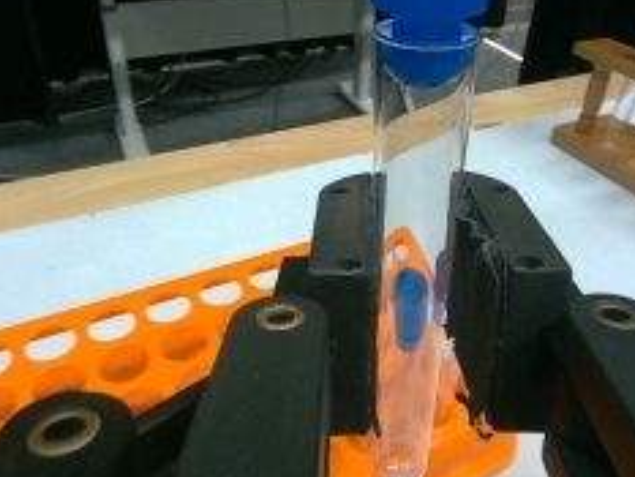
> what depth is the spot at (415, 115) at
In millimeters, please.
70 millimeters
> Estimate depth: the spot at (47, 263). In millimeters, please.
345 millimeters
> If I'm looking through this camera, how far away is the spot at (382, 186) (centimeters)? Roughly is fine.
8 centimeters
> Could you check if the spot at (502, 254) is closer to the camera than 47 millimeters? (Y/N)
N
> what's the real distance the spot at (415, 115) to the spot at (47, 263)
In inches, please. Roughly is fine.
13 inches
